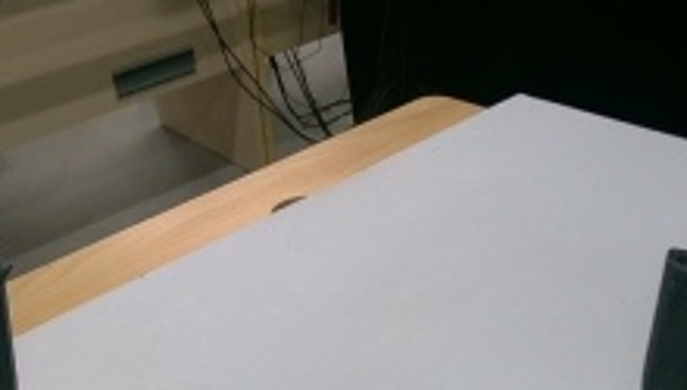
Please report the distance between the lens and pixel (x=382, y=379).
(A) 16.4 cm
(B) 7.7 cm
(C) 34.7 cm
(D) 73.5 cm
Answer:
C
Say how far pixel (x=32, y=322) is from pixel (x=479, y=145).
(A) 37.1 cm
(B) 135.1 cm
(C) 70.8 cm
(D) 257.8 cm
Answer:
A
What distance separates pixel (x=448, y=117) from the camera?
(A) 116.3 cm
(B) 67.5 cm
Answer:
B
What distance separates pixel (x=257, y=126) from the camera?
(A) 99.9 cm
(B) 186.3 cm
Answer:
B
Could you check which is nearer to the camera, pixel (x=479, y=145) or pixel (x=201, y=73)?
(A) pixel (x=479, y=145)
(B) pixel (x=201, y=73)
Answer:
A
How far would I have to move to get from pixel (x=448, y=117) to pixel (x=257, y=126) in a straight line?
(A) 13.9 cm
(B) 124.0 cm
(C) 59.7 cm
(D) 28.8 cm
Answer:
B
